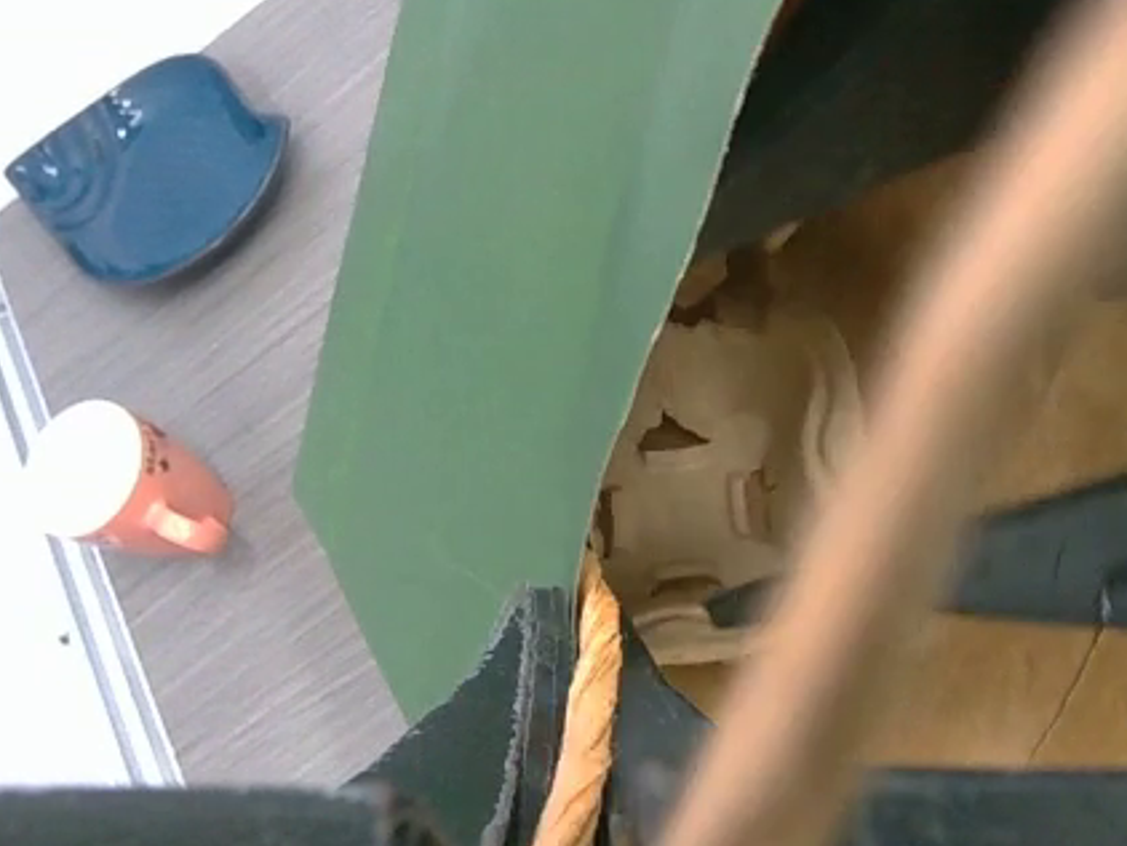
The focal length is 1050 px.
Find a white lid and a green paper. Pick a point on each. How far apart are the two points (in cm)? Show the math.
White lid: pixel (89, 452), depth: about 50.4 cm
Green paper: pixel (575, 166), depth: about 15.5 cm
Difference across the image: about 24.3 cm
Depth difference = 50.4 - 15.5 = 34.9 cm
Straight-line distance = sqrt(difference across the image^2 + depth difference^2) = sqrt(24.3^2 + 34.9^2) = 42.5 cm
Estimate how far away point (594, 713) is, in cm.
9.5
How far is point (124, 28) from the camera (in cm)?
69.8
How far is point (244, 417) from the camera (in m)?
0.591
